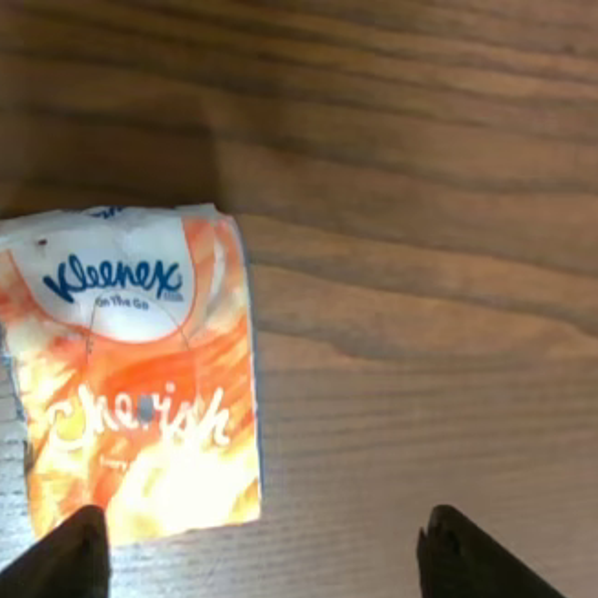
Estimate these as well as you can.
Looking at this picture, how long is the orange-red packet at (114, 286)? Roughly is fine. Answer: 7 centimetres
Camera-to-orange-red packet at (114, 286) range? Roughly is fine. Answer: 12 centimetres
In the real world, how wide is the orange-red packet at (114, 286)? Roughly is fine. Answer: 5 centimetres
